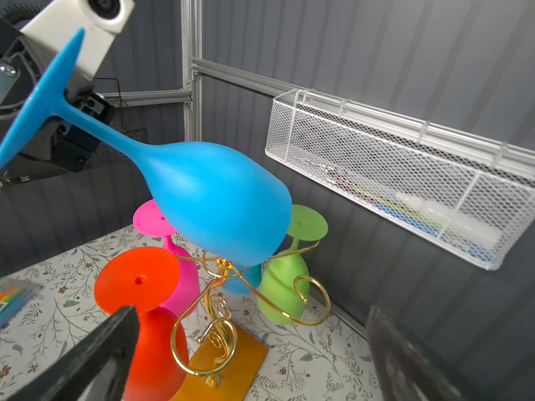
Distance from the jaw tips to the rack at <468, 205> along the approach axis? Give it in centimeters. A rough figure will do.
19 centimetres.
Which way is the rack at <468, 205> from the fingertips, left or right, and how far? Give it in centimeters. A rough figure will do.
Right: 28 centimetres.
